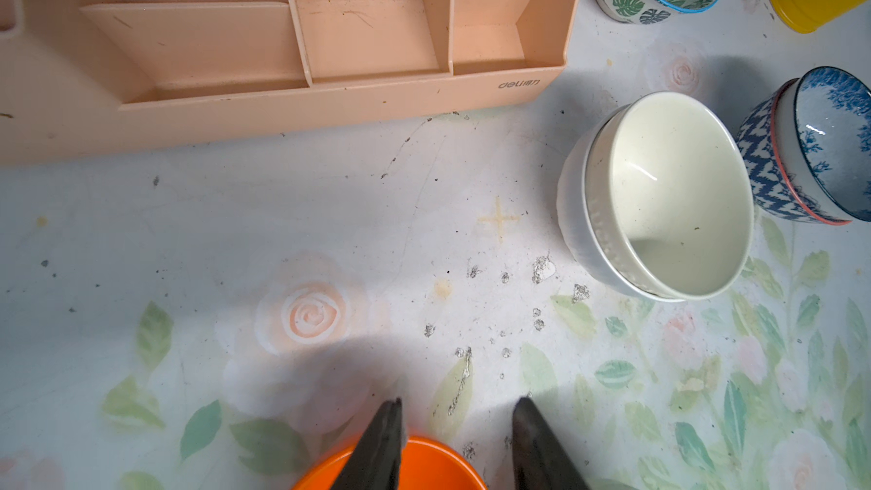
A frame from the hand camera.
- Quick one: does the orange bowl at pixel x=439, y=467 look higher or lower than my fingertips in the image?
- Lower.
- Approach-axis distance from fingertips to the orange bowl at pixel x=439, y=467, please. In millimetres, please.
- About 25 mm.
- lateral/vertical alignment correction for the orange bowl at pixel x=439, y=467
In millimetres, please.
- Left by 9 mm; down by 83 mm.
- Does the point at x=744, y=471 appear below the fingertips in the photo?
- Yes.
